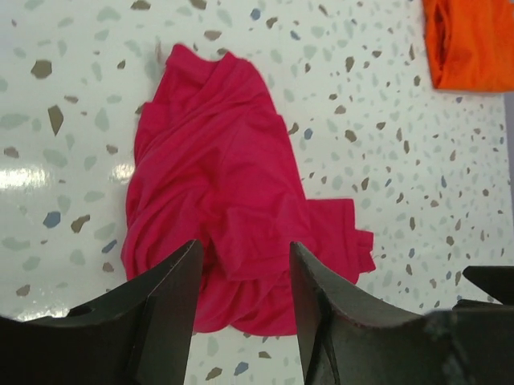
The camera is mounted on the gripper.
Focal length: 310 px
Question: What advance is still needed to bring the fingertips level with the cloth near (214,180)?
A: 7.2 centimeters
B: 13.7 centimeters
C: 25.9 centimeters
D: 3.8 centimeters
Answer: B: 13.7 centimeters

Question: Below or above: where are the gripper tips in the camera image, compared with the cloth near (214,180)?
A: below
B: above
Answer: A: below

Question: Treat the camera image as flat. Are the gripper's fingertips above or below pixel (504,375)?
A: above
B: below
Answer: A: above

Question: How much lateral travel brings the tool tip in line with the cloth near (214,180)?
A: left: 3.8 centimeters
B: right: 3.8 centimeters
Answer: A: left: 3.8 centimeters

